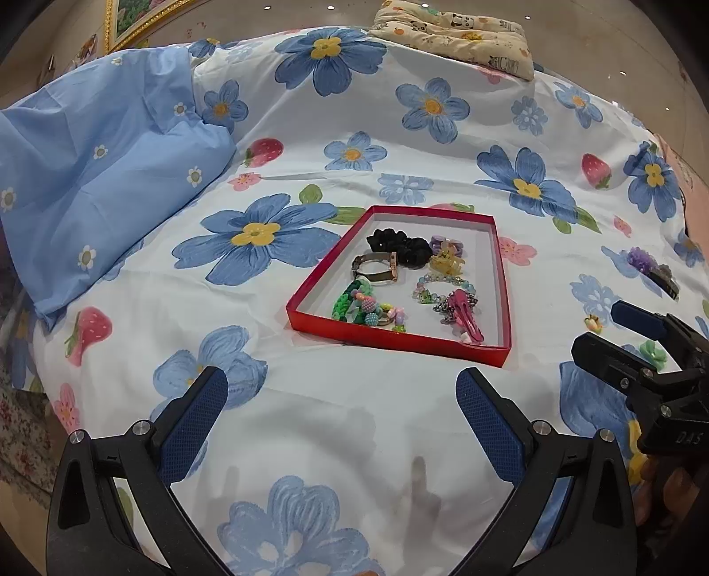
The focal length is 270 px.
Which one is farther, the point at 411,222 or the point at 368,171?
the point at 368,171

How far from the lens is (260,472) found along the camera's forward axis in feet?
0.441

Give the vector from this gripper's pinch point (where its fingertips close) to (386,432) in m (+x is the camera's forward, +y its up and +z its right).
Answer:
(0.019, -0.051, 0.027)

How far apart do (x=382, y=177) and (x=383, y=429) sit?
1.629 feet

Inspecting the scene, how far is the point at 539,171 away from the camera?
514mm

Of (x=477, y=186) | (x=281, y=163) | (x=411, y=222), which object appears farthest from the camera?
(x=281, y=163)

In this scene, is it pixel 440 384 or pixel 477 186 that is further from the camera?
pixel 477 186

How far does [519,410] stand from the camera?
7.2cm

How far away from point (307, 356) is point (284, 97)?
2.151 feet

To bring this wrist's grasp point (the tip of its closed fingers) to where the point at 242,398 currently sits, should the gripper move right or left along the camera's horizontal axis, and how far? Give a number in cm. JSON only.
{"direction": "left", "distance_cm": 6.8}

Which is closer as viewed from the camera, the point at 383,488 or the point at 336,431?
the point at 383,488

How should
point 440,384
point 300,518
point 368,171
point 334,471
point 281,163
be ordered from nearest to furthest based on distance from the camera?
point 300,518, point 334,471, point 440,384, point 368,171, point 281,163

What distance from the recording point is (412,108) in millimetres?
516

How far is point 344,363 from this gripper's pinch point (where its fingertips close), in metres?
0.062

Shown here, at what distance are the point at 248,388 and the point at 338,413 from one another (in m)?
0.064

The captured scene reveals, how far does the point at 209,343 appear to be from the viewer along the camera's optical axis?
8.56 inches

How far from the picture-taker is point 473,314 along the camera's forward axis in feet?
0.857

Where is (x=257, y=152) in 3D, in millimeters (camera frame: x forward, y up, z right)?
(644, 373, -226)

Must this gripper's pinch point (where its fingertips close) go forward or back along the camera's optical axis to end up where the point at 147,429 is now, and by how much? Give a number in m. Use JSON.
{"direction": "back", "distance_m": 0.071}

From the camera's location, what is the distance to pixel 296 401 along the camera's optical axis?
16.5 centimetres

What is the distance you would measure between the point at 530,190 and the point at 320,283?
0.558 metres

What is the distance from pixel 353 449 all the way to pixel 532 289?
0.284 m

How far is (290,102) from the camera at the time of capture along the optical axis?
558 mm

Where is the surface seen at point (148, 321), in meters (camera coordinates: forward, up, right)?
(0.272, -0.036, -0.235)

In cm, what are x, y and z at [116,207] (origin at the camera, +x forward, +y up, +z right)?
(38.6, 16.7, -44.7)

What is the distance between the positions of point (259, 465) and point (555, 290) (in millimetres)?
369

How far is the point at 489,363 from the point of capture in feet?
0.642
